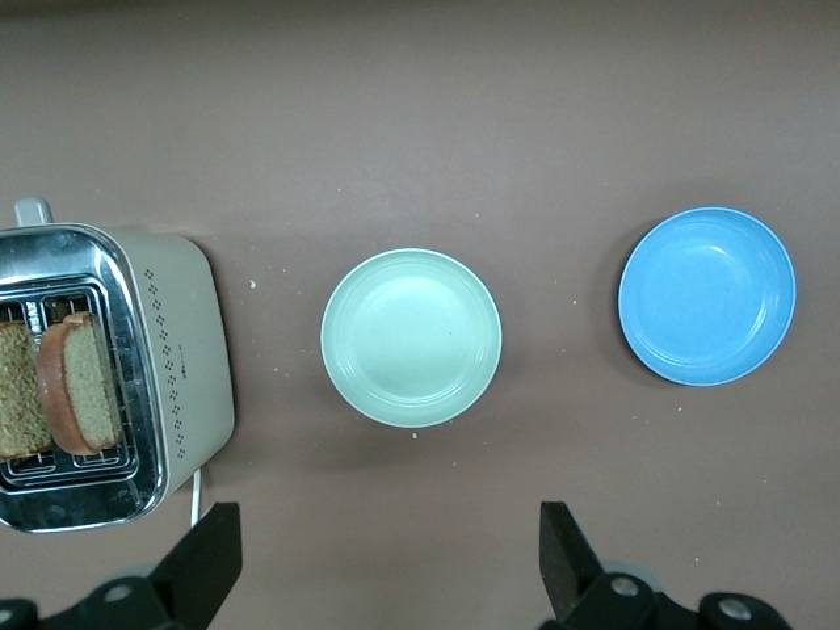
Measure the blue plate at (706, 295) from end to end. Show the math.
Actual size ~ 19.7 cm
Edges: (617, 297), (796, 297)
Size in pixels = 796 - 617 = 179 px
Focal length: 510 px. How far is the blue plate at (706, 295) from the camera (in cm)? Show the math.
Depth = focal length * actual size / size in pixels = 510 * 19.7 / 179 = 56.1 cm
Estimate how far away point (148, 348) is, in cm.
41.2
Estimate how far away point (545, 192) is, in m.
0.569
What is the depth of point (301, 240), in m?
0.573
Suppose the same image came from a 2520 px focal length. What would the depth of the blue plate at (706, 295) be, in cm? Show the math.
Depth = focal length * actual size / size in pixels = 2520 * 19.7 / 179 = 277.3 cm
